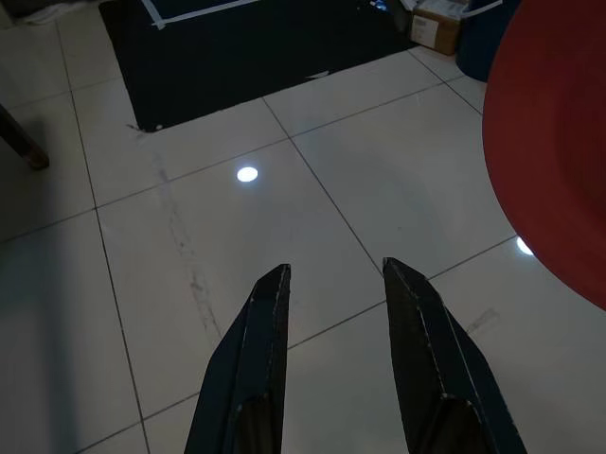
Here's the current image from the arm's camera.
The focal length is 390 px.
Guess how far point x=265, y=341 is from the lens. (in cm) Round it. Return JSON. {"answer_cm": 8}
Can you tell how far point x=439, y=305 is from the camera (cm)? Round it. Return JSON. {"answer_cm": 8}
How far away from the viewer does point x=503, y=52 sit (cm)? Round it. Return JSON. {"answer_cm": 25}
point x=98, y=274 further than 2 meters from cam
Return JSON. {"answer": false}
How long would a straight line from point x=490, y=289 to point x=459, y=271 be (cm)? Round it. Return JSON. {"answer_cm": 7}
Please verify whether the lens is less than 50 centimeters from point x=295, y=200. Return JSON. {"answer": false}
